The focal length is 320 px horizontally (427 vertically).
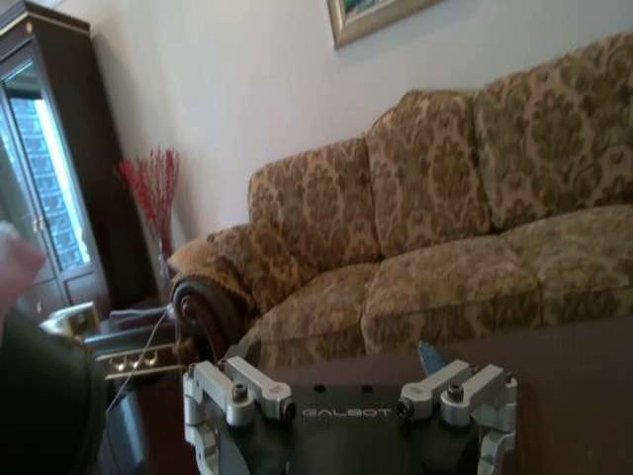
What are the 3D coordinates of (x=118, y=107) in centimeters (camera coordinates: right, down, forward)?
(-156.7, -78.7, 248.5)

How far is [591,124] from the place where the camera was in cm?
133.9

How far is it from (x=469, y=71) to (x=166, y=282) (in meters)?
2.191

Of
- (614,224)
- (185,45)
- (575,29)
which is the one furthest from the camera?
(185,45)

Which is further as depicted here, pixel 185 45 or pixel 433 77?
pixel 185 45

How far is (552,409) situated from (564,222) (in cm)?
107.5

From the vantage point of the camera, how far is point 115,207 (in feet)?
7.909

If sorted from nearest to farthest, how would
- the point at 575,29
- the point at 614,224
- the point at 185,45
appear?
the point at 614,224 → the point at 575,29 → the point at 185,45

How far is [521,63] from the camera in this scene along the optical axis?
1.669m

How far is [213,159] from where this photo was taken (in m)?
2.304

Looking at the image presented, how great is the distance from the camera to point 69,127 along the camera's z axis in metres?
2.181

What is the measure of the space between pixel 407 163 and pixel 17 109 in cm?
268.9

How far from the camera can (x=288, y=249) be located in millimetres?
1741

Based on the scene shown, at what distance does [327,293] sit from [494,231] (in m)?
0.808

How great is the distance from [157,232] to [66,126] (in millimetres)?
784

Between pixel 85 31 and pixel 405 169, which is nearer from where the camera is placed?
pixel 405 169

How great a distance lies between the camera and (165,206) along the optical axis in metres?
2.331

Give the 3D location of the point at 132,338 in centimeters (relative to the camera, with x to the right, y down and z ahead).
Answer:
(-99.5, 38.4, 169.5)

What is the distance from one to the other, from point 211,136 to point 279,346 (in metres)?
1.473

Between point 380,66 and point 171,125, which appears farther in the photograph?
point 171,125

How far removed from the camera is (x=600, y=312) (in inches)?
35.70

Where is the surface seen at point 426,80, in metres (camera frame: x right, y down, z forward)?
(0.610, -0.691, 1.827)

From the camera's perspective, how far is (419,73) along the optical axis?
1.832 meters
